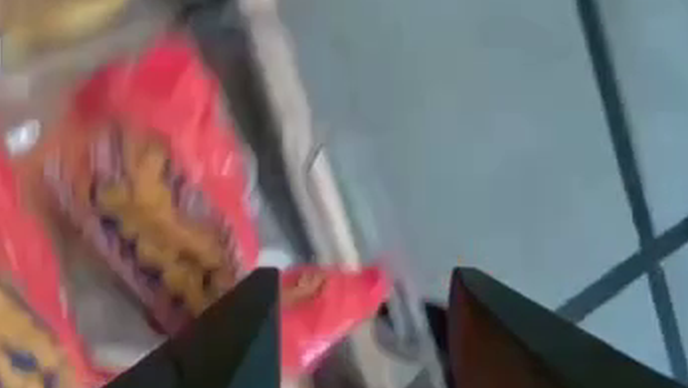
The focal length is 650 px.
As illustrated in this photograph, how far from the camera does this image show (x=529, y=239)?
4.937 feet

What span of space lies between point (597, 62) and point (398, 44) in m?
0.586

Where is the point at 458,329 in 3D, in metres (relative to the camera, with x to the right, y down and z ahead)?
(0.017, 0.020, 0.098)

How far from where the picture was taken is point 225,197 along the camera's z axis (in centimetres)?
17.9

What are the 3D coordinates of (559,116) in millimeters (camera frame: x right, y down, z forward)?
(508, -184, 1545)

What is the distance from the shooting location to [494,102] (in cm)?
143.8

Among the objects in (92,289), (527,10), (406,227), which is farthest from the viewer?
(527,10)

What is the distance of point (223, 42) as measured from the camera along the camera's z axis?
0.265 meters

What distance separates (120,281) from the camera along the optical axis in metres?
0.232

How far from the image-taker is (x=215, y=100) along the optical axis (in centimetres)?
17.6

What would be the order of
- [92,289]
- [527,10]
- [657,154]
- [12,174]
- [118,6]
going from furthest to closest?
[657,154], [527,10], [92,289], [118,6], [12,174]

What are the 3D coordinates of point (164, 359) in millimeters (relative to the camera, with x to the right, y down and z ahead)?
(-20, 18, 71)

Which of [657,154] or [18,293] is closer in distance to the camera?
[18,293]

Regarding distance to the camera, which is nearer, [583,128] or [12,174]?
[12,174]

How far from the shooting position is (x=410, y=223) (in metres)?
1.329

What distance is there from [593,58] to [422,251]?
0.675 metres

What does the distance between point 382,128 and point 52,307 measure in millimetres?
1154

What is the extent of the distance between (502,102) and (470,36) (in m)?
0.165

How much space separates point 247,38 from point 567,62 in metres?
1.423

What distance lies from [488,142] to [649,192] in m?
0.565

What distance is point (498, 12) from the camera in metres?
1.437

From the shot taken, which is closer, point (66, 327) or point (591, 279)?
point (66, 327)

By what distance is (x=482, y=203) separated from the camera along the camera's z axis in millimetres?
1427
